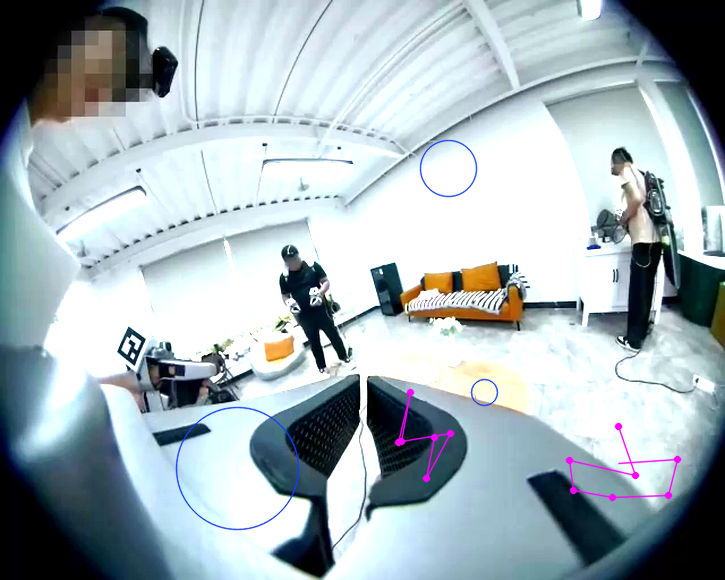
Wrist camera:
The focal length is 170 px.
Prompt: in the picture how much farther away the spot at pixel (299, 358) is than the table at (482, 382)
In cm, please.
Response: Approx. 186 cm.

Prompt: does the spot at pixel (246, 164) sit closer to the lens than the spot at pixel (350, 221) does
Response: Yes.

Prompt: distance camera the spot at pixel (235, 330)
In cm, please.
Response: Approx. 269 cm.

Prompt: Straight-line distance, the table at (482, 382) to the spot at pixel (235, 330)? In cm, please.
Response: Approx. 359 cm.

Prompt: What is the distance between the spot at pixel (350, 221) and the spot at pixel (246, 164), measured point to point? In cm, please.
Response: Approx. 260 cm.

